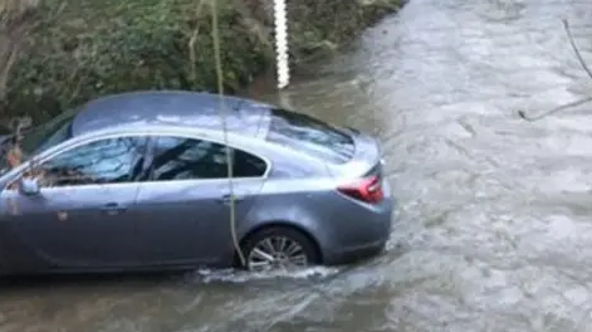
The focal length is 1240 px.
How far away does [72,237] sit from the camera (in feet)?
33.8

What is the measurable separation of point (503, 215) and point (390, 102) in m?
5.21

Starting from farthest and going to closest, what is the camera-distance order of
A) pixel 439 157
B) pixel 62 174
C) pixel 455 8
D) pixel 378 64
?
pixel 455 8, pixel 378 64, pixel 439 157, pixel 62 174

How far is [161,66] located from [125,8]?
1670 mm

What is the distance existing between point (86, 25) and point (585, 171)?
7.03 metres

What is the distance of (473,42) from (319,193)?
12386mm

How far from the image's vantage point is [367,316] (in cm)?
1047

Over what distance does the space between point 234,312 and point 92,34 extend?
723 cm

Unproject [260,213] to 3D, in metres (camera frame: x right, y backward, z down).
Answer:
(-0.30, -10.40, 0.40)

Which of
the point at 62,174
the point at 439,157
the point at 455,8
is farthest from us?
the point at 455,8

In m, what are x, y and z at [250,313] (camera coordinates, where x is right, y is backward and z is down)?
(-0.38, -10.48, 1.25)

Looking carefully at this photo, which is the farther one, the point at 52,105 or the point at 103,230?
the point at 52,105

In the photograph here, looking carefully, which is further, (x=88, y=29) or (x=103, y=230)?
(x=88, y=29)

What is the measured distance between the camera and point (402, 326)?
33.8 ft

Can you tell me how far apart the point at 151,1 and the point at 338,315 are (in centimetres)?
876

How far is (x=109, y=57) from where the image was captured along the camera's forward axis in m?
16.2

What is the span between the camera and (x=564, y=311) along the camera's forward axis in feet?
34.8

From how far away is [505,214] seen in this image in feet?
42.8

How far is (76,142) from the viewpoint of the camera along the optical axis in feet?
33.7

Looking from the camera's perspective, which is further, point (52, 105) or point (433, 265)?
point (52, 105)

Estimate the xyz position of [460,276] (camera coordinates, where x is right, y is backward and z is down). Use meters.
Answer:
(1.51, -11.33, 1.01)

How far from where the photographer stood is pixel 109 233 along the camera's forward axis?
10.3 metres

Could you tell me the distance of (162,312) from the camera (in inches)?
411
